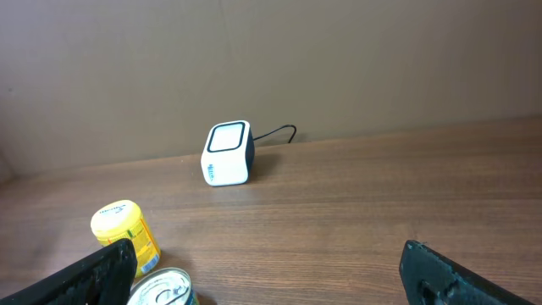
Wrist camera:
Prompt: If a robot asked for the item further right, in the camera's view, chose wrongly, which did it take, the white barcode scanner or the yellow jar?
Response: the yellow jar

Prompt: If the white barcode scanner were moved halfway toward the yellow jar, would it then be right of the yellow jar in the camera's view?
Response: yes

Prompt: If a robot cleared objects in order of distance from the camera, farthest first, would the white barcode scanner be cleared before the yellow jar?
Response: yes

